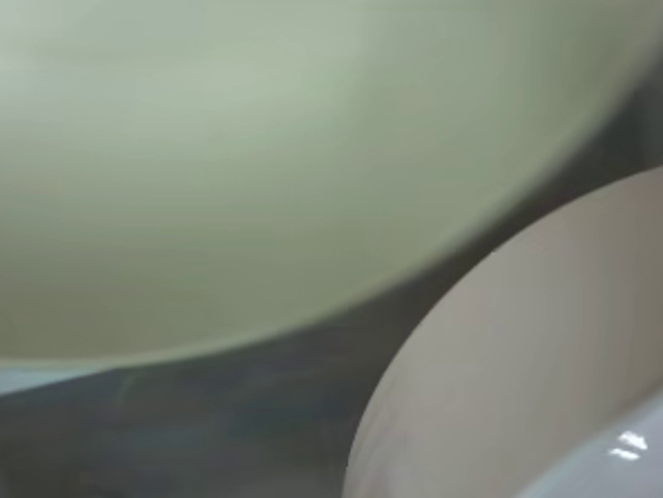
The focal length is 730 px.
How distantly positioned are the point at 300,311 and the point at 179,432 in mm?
86

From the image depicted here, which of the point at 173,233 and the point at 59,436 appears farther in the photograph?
the point at 59,436

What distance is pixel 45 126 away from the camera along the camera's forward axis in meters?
0.155

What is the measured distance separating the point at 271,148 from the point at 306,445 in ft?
0.292

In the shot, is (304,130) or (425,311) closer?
(304,130)

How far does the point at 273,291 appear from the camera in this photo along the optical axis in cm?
13.3

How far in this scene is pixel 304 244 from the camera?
0.457 ft

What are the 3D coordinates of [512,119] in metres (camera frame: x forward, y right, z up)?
(0.139, 0.034, 0.024)

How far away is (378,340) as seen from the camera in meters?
0.194

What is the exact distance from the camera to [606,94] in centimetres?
13.0

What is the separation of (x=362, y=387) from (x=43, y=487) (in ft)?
0.302

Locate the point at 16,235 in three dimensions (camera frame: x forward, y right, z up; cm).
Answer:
(14.0, -6.0, 0.2)

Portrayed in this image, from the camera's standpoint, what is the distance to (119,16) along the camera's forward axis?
15.9 centimetres

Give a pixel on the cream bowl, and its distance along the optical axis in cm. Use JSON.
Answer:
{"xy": [148, 97], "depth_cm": 16.0}

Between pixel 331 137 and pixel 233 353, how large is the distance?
0.069m

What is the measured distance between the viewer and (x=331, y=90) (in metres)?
0.158

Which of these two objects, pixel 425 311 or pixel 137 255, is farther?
pixel 425 311

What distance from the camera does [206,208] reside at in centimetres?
14.7
